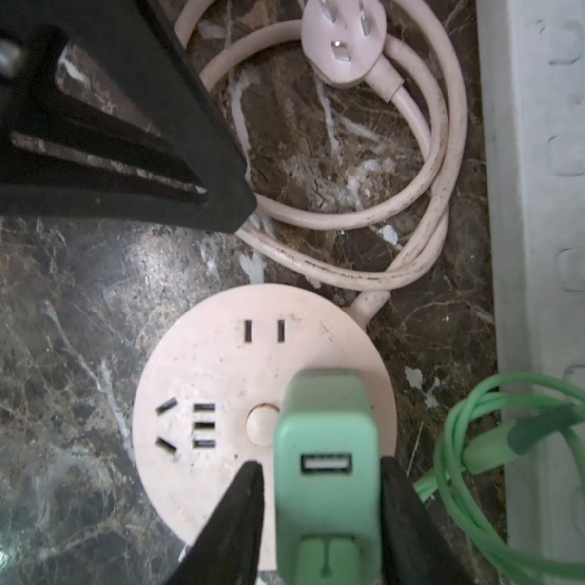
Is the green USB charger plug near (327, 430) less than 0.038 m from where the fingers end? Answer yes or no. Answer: yes
